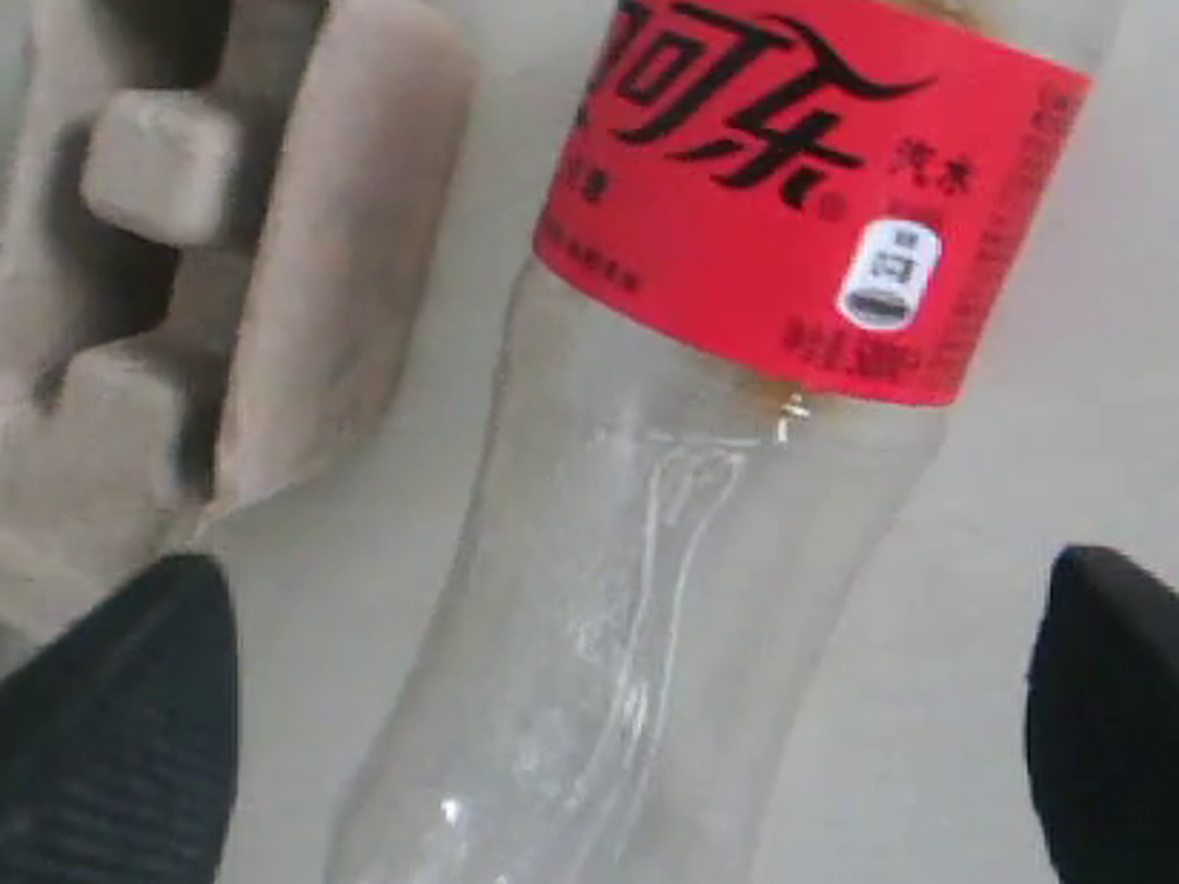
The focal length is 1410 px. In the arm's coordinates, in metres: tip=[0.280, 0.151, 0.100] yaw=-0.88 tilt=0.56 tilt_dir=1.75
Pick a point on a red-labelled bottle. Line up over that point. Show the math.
Red-labelled bottle: at (725, 361)
Going straight down, the gripper lands at: (960, 436)
Offset right in the picture ≈ -0.014 m
Offset up in the picture ≈ 0.018 m
Picture right, in the arm's axes = (cos(yaw), sin(yaw)) = (cos(-0.88), sin(-0.88)) = (0.637, -0.771)
Picture up, in the arm's axes = (-sin(yaw), cos(yaw)) = (0.771, 0.637)
Move = offset right × picture right + offset up × picture up = -0.014 × (0.637, -0.771) + 0.018 × (0.771, 0.637) = (0.005, 0.022) m
Target = tip + move = (0.280, 0.151) + (0.005, 0.022) = (0.285, 0.173) m
Distance to move = √(0.005² + 0.022²) = 0.023 m
Already lined up (within 0.02 m)? 0.023 ≥ 0.02, so no
